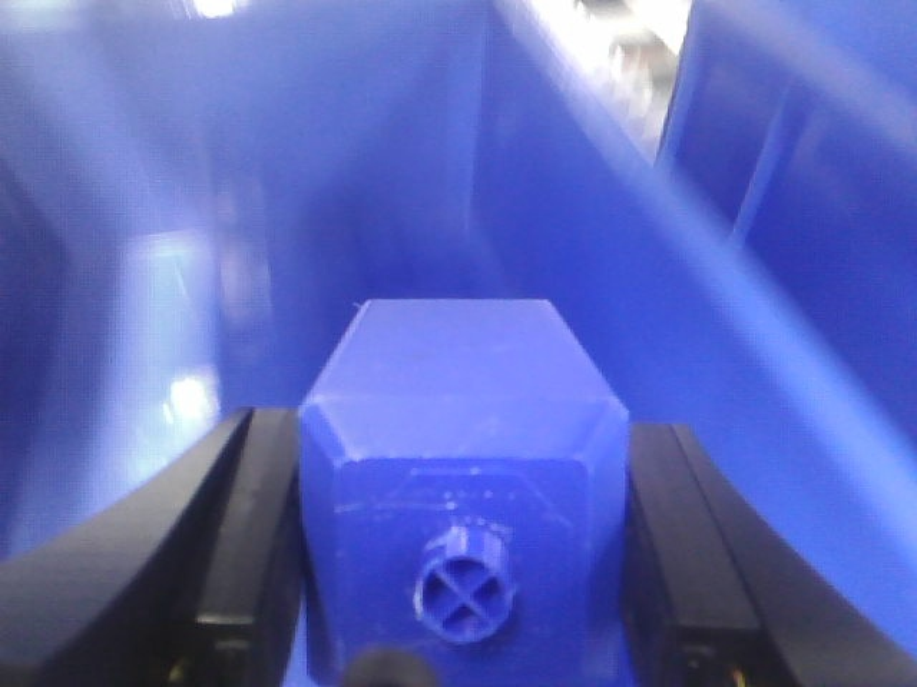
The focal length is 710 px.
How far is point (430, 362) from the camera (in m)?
0.103
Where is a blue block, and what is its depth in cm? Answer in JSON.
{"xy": [466, 430], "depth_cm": 8.6}
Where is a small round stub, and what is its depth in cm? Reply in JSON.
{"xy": [466, 590], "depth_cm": 8.6}
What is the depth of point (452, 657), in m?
0.089
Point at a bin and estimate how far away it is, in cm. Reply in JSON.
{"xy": [250, 172], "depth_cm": 47.3}
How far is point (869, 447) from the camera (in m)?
0.195
